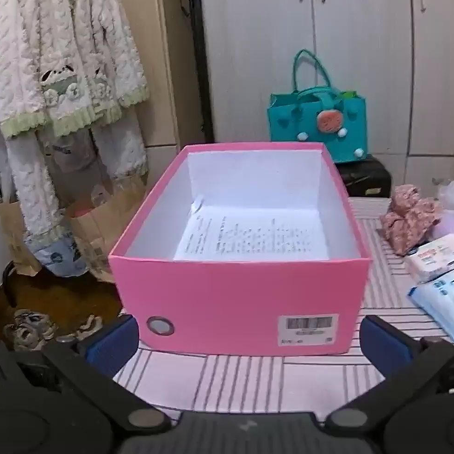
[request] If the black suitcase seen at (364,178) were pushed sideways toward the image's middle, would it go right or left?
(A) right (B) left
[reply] (B)
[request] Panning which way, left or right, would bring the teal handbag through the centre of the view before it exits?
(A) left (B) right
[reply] (B)
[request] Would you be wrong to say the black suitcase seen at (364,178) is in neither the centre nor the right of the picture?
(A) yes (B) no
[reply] (A)
